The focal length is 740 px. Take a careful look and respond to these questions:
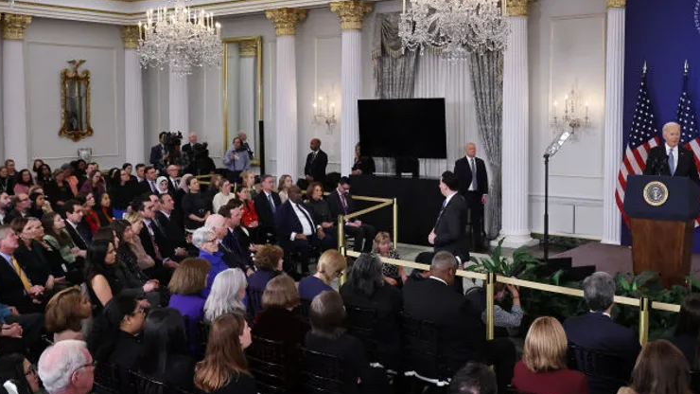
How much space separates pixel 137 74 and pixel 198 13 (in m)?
3.06

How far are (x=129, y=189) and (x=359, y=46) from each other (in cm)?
442

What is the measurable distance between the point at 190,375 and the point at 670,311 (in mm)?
3593

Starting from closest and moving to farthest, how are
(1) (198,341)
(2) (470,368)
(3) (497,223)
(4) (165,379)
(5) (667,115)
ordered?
(2) (470,368)
(4) (165,379)
(1) (198,341)
(5) (667,115)
(3) (497,223)

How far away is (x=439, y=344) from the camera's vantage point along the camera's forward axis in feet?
14.4

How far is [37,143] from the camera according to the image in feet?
50.0

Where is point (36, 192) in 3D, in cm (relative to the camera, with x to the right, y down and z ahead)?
(-372, -6, 908)

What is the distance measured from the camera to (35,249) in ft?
21.3

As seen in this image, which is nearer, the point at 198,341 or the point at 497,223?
the point at 198,341

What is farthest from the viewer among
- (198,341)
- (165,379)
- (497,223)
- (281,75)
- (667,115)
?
(281,75)

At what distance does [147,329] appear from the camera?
3628 mm

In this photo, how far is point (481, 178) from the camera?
35.6ft

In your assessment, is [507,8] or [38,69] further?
[38,69]

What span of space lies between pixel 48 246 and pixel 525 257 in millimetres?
4320

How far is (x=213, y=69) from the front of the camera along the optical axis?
1546 cm

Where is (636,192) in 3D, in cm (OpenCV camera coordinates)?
(259, -4, 649)

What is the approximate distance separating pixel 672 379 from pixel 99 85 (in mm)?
15076

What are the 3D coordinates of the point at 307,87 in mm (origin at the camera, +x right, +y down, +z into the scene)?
(-788, -2070, 13894)

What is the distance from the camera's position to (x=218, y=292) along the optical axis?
171 inches

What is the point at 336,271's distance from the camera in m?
5.07

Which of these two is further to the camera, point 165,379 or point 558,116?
point 558,116

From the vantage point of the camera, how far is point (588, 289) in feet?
13.2

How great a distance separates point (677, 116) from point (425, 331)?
629 centimetres
